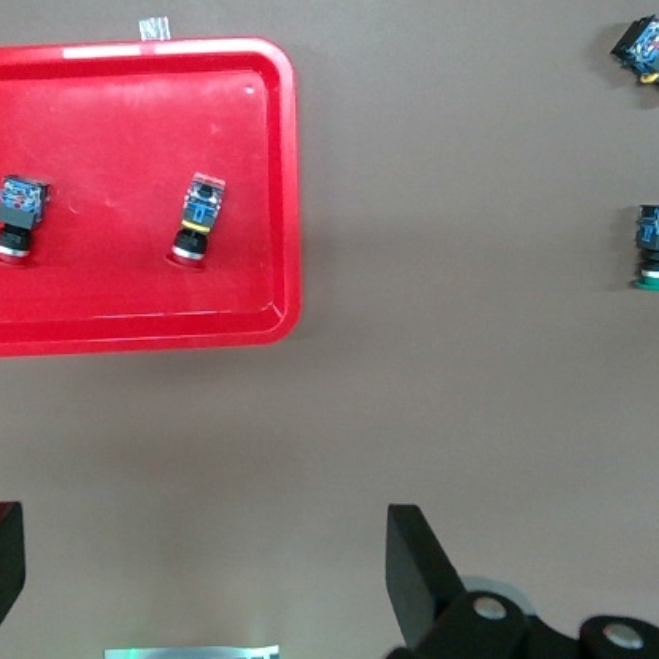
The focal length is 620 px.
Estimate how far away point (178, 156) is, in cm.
54.2
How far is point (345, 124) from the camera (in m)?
0.539
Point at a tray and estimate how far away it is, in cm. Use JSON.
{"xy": [116, 119], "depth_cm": 53.1}
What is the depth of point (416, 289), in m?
0.580
